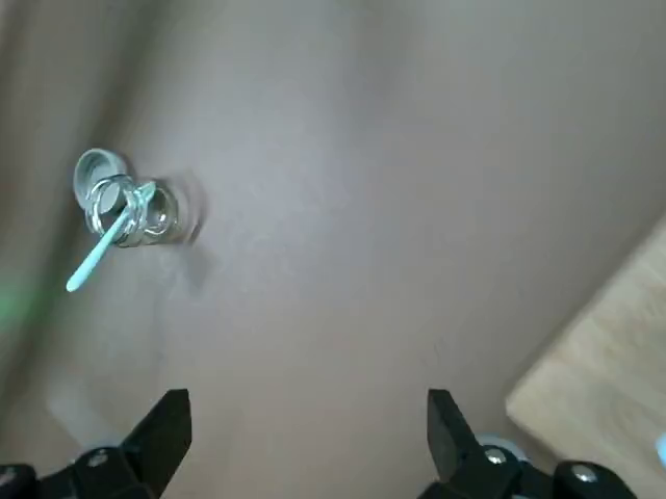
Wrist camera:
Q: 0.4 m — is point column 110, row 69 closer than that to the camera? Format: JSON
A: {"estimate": false}
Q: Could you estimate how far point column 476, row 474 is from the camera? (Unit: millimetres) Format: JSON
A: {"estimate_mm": 89}
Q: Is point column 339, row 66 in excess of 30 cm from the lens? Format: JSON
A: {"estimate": true}
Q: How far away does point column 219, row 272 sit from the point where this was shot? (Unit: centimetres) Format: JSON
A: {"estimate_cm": 47.3}
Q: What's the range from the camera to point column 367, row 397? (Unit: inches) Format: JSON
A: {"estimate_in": 16.3}
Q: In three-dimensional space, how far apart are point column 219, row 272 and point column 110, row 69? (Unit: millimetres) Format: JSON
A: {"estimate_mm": 304}
